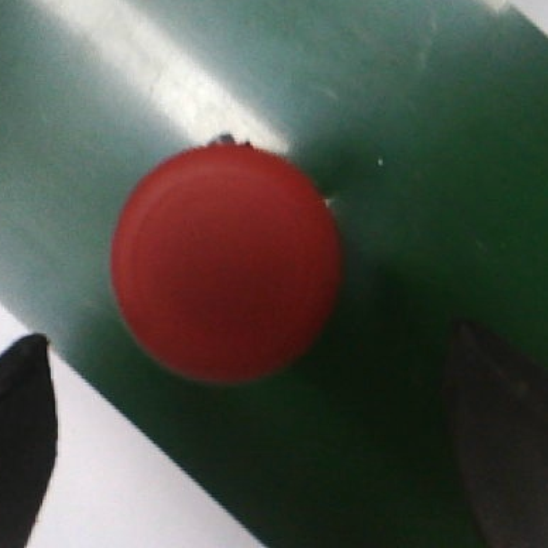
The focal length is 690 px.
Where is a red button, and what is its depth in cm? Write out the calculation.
Position in the image: (226, 250)
Edge pixels: (225, 144), (225, 382)
Apparent span = 382 - 144 = 238 px
Actual span: about 4.3 cm
Depth = focal length * actual span / apparent span = 690 * 4.3 / 238 = 12.5 cm
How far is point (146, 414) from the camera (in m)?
0.190
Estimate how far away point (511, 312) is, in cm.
18.5
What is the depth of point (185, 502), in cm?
26.1
